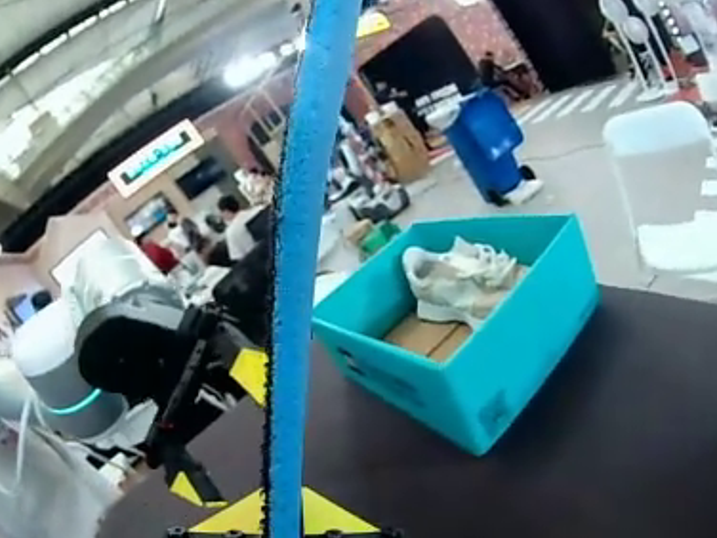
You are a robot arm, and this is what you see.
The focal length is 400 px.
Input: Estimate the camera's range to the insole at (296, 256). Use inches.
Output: Approximately 2.5 inches.
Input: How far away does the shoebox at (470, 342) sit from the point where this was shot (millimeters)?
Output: Approximately 379 millimeters.
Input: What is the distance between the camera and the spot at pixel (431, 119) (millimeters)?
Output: Approximately 3107 millimeters.
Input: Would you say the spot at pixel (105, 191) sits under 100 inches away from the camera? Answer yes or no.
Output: No.
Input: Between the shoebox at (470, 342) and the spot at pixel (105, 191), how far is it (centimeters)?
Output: Approximately 735.3 centimeters.
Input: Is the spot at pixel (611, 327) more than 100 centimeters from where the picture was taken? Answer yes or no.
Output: No.
